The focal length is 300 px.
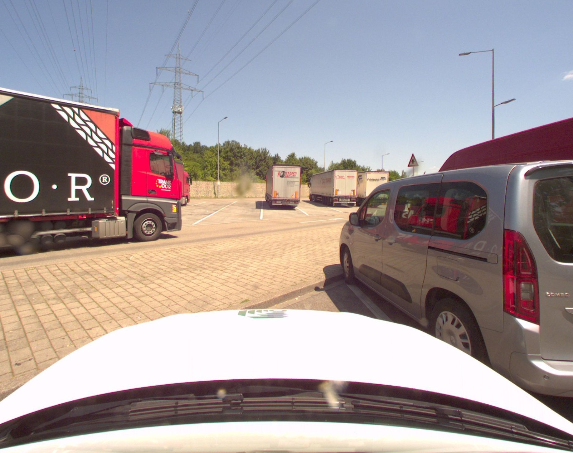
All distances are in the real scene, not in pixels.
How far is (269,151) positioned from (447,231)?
6114 cm

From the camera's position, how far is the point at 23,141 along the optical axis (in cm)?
665

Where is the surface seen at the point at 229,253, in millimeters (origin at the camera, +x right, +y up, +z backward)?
(-1398, -623, -7250)

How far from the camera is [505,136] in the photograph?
546 cm

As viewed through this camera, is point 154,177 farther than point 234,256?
Yes

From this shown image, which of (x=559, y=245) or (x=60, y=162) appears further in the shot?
(x=60, y=162)

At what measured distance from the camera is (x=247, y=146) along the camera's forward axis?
197ft

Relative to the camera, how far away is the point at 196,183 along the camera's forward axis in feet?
148

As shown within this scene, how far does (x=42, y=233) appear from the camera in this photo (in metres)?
7.25

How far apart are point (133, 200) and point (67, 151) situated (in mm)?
2233

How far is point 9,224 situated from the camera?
7019mm

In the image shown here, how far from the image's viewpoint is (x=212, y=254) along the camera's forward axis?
6.98 m

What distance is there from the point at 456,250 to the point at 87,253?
808 cm

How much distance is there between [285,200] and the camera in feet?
99.6

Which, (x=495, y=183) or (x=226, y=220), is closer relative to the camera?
(x=495, y=183)

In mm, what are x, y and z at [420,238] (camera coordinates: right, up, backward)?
(1283, -106, -3131)

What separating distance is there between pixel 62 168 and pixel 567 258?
31.0 ft

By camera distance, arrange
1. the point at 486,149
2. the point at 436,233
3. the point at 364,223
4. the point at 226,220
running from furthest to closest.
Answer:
the point at 226,220 → the point at 486,149 → the point at 364,223 → the point at 436,233

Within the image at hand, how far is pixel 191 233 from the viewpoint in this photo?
11.6 metres

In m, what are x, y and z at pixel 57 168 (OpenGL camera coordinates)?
(-6.05, 1.48, -7.29)

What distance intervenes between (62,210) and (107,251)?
64.8 inches

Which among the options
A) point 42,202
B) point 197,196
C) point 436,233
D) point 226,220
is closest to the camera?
point 436,233

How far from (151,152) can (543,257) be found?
9803mm
